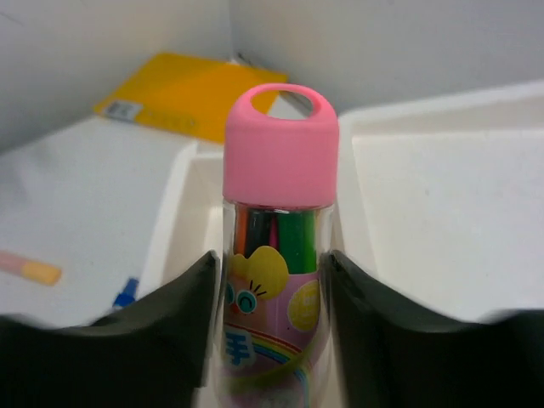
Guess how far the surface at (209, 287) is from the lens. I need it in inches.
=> about 5.1 in
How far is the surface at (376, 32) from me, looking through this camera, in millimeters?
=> about 493 mm
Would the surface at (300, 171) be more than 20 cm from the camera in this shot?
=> no
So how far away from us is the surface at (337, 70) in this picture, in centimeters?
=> about 58.8 cm
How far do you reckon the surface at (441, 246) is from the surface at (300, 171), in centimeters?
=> about 12.1 cm
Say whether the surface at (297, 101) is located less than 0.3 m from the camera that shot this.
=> no
